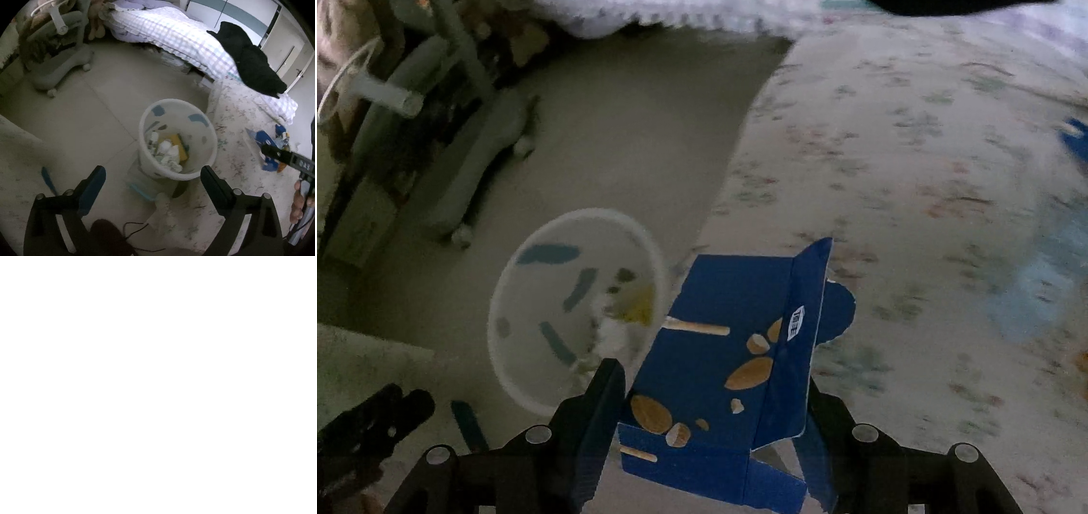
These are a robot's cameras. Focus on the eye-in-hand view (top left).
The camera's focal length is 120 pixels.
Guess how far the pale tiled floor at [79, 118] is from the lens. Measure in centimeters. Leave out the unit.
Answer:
52.8
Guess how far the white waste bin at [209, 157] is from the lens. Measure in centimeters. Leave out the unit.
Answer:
24.3
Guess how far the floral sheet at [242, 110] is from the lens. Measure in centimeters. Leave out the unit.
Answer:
31.9
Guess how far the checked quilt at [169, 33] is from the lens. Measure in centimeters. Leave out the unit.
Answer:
52.0
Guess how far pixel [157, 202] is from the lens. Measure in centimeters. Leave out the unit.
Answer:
30.0
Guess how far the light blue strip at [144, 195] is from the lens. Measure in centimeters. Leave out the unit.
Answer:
33.0
